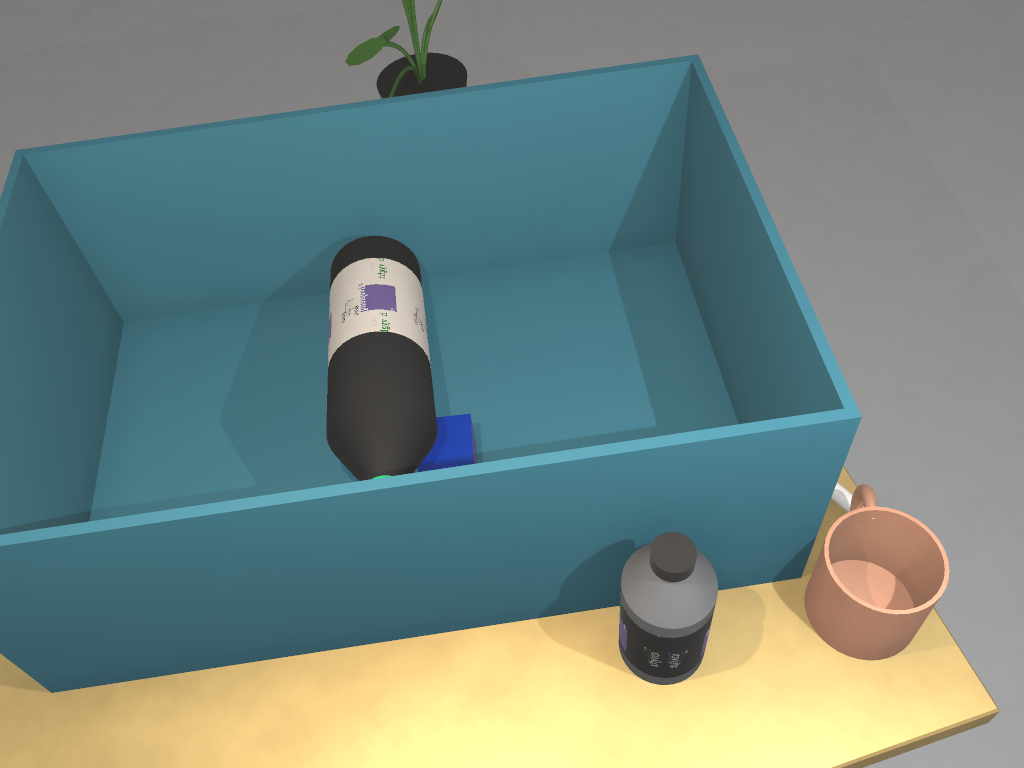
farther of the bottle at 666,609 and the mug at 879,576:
mug
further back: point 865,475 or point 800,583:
point 865,475
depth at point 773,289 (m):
0.686
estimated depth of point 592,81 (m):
0.822
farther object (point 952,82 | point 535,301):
point 952,82
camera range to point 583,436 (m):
0.845
